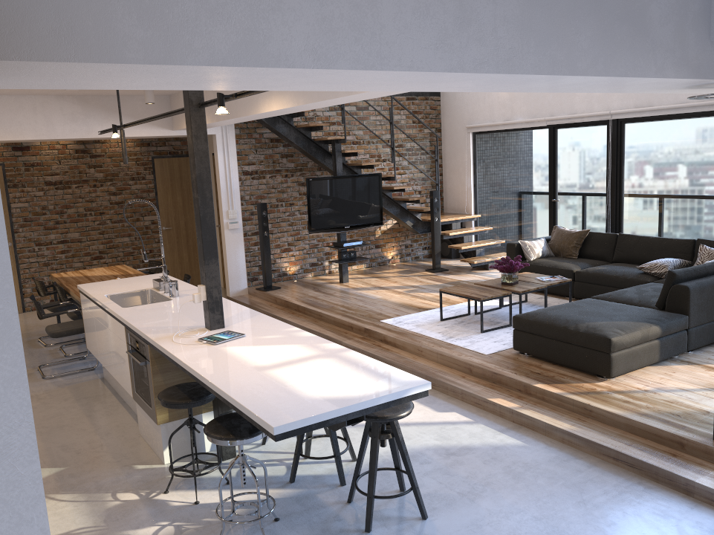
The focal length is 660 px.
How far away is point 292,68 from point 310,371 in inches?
67.6

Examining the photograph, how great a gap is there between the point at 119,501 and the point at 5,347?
11.0 ft

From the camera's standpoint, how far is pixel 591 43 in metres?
2.78

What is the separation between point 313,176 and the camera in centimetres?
980

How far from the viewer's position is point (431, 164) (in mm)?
9751

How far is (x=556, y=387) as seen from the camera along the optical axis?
4.89 metres

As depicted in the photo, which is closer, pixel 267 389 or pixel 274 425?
pixel 274 425

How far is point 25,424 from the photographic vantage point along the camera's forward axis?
1.01 m

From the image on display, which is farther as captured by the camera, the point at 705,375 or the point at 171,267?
the point at 171,267

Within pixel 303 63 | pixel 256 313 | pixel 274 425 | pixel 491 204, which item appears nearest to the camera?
pixel 303 63

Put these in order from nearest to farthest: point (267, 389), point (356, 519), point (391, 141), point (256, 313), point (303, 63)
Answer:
point (303, 63)
point (267, 389)
point (356, 519)
point (256, 313)
point (391, 141)

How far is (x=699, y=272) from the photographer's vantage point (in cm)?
563

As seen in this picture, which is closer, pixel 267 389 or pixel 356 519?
pixel 267 389

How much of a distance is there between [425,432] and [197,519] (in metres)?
1.72

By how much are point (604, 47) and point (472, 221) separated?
7888 millimetres

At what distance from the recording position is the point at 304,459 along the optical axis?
14.4 feet

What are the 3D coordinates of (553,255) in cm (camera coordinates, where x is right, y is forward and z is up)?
(250, 838, 16)

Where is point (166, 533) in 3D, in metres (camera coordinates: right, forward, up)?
(-1.04, 3.59, -1.45)

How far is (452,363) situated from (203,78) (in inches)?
161

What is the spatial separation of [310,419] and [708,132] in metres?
6.53

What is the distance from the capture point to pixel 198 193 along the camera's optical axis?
4124 millimetres

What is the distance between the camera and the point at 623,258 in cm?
774

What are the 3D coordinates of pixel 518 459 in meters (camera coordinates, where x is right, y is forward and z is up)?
(1.04, 4.22, -1.23)
